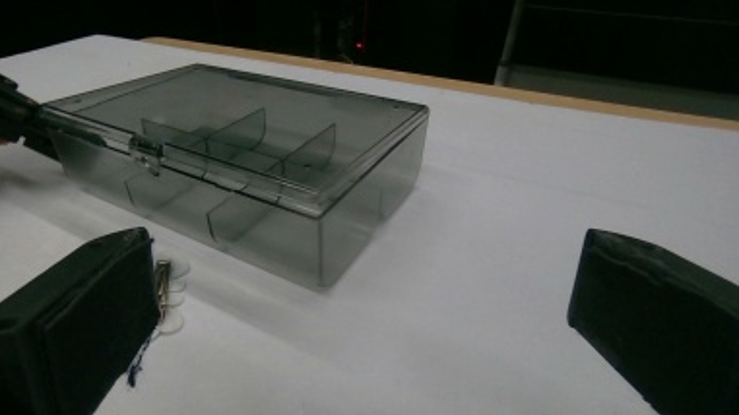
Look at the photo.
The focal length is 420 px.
How long is the box at [284, 194] at its longest point, in metres? Format: JSON
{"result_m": 0.203}
